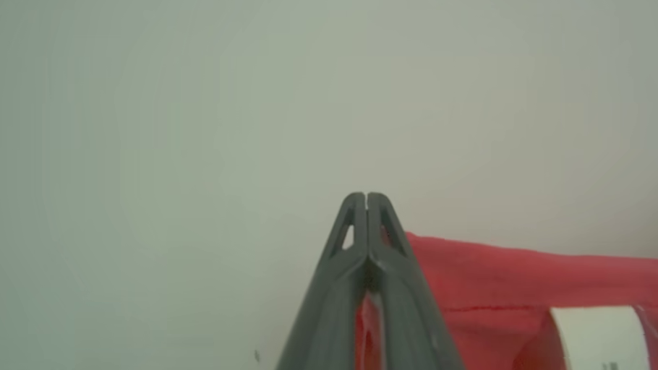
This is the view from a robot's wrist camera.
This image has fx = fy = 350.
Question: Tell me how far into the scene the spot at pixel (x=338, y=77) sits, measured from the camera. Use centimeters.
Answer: 22.5

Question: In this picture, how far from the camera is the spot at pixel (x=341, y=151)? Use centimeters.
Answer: 23.2

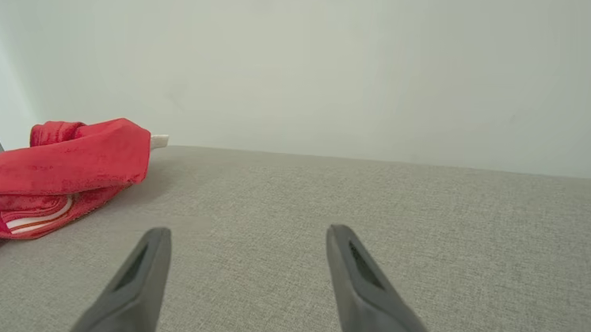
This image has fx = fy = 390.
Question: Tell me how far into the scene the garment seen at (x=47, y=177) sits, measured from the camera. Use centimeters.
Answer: 34.8

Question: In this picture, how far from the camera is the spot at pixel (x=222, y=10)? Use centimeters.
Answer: 65.8

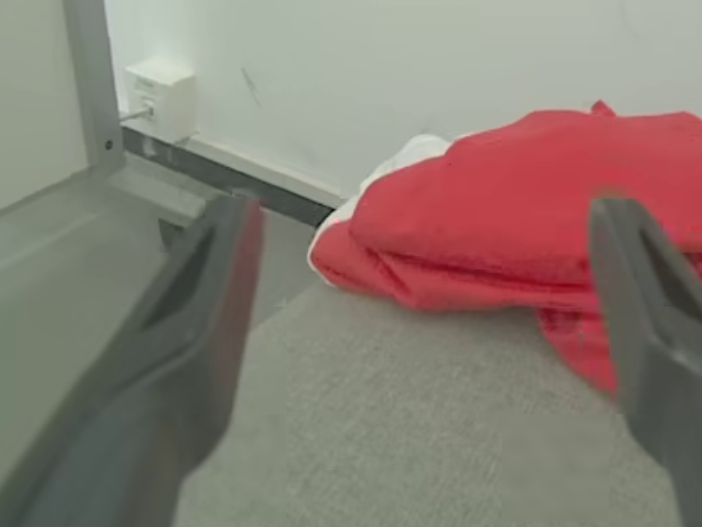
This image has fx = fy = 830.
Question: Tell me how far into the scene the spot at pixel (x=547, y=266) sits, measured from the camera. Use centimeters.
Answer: 32.2

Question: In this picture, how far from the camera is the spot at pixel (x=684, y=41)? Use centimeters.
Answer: 69.1

